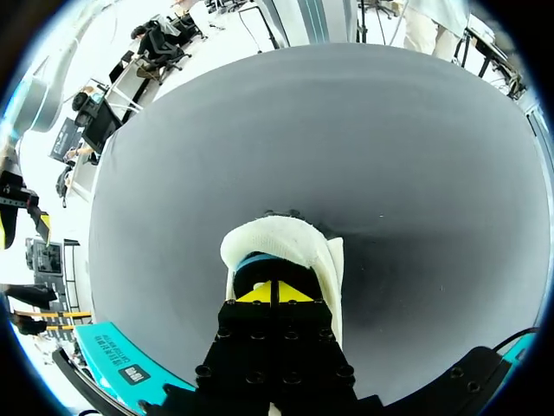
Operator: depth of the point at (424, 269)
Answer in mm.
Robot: I'd say 144mm.
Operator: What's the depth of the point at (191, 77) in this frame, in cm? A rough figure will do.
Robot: Roughly 165cm.
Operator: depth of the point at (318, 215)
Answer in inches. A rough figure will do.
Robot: Somewhere near 8in.
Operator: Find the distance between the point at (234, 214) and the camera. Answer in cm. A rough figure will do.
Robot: 22cm, roughly.
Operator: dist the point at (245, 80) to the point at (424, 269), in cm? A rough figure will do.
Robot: About 40cm apart.
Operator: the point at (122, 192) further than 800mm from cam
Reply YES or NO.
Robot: NO.
